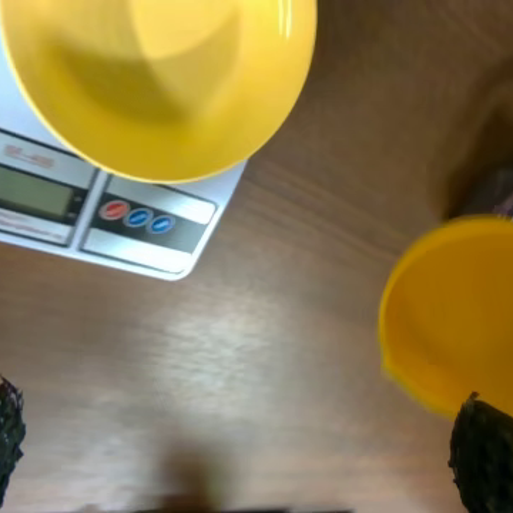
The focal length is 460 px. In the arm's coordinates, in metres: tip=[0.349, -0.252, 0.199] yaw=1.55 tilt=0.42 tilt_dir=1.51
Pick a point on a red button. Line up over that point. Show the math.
Red button: at (116, 208)
Going straight down, the gripper lands at: (100, 174)
Offset right in the image ≈ 0.006 m
Offset up in the image ≈ -0.022 m
Image right, in the arm's axes = (cos(yaw), sin(yaw)) = (cos(1.55), sin(1.55)) = (0.021, 1.000)
Image up, in the arm's axes = (-sin(yaw), cos(yaw)) = (-1.000, 0.021)
Move = offset right × image right + offset up × image up = 0.006 × (0.021, 1.000) + (-0.022) × (-1.000, 0.021) = (0.022, 0.006) m
Goal = tip + move = (0.349, -0.252) + (0.022, 0.006) = (0.371, -0.246) m
Distance to move = √(0.022² + 0.006²) = 0.023 m
Lined up to begin with (within 0.02 m)? 0.023 ≥ 0.02, so no
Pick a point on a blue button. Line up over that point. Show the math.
Blue button: at (163, 223)
Going straight down, the gripper lands at: (100, 174)
Offset right in the image ≈ 0.033 m
Offset up in the image ≈ -0.034 m
Image right, in the arm's axes = (cos(yaw), sin(yaw)) = (cos(1.55), sin(1.55)) = (0.021, 1.000)
Image up, in the arm's axes = (-sin(yaw), cos(yaw)) = (-1.000, 0.021)
Move = offset right × image right + offset up × image up = 0.033 × (0.021, 1.000) + (-0.034) × (-1.000, 0.021) = (0.035, 0.032) m
Goal = tip + move = (0.349, -0.252) + (0.035, 0.032) = (0.384, -0.220) m
Distance to move = √(0.035² + 0.032²) = 0.047 m
Lined up to begin with (within 0.02 m)? 0.047 ≥ 0.02, so no
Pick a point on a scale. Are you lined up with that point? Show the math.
Scale: at (13, 193)
Going straight down, the gripper lands at: (100, 174)
Offset right in the image ≈ -0.044 m
Offset up in the image ≈ -0.006 m
Image right, in the arm's axes = (cos(yaw), sin(yaw)) = (cos(1.55), sin(1.55)) = (0.021, 1.000)
Image up, in the arm's axes = (-sin(yaw), cos(yaw)) = (-1.000, 0.021)
Move = offset right × image right + offset up × image up = -0.044 × (0.021, 1.000) + (-0.006) × (-1.000, 0.021) = (0.005, -0.044) m
Goal = tip + move = (0.349, -0.252) + (0.005, -0.044) = (0.354, -0.296) m
Distance to move = √(0.005² + (-0.044)²) = 0.044 m
Lined up (within 0.02 m)? 0.044 ≥ 0.02, so no
